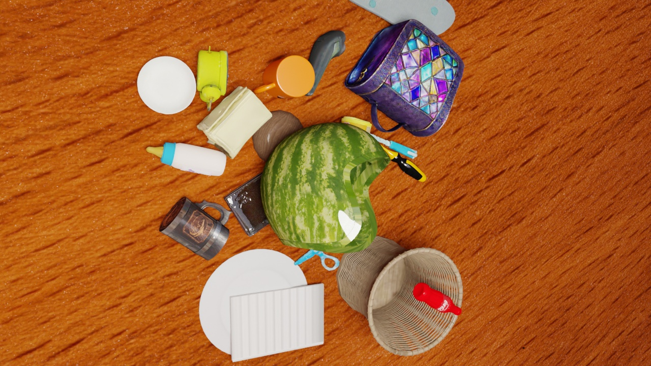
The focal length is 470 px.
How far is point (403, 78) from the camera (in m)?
0.946
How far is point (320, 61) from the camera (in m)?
0.949
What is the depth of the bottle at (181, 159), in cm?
89.1
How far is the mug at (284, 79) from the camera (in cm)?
91.8
